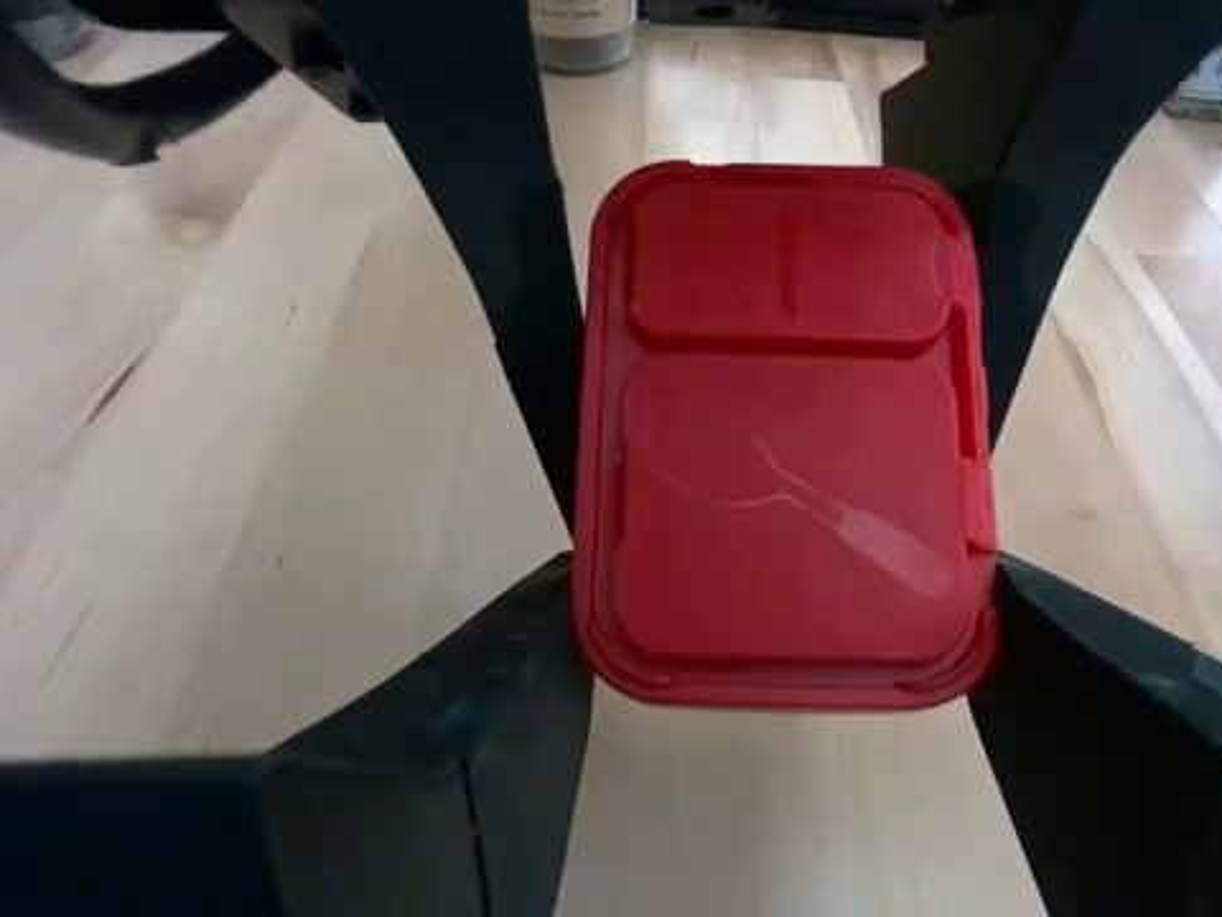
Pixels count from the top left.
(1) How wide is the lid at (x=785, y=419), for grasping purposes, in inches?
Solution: 1.7in
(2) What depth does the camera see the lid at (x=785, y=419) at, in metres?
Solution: 0.089m
